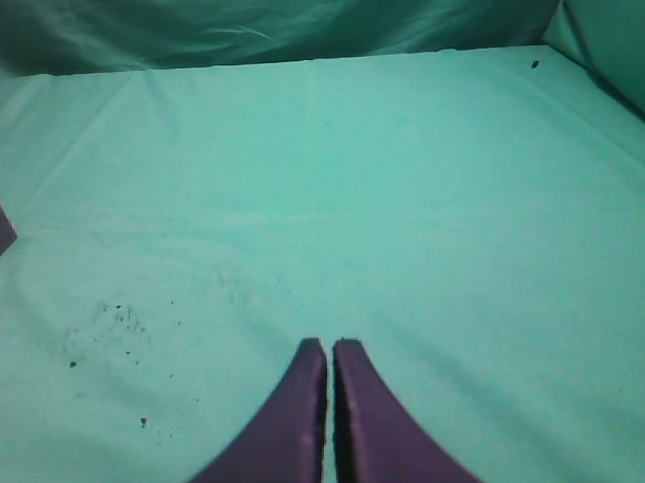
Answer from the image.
the surface at <48, 43> distance from viewpoint:
608 millimetres.
distance the surface at <293, 257> to the surface at <68, 237>:
166 millimetres.
proximity winner the surface at <216, 307> vs the surface at <403, 186>:
The surface at <216, 307>.
the surface at <473, 273> / the surface at <216, 307> distance:
162 millimetres.
the surface at <293, 257> distance from lens:
352 millimetres.
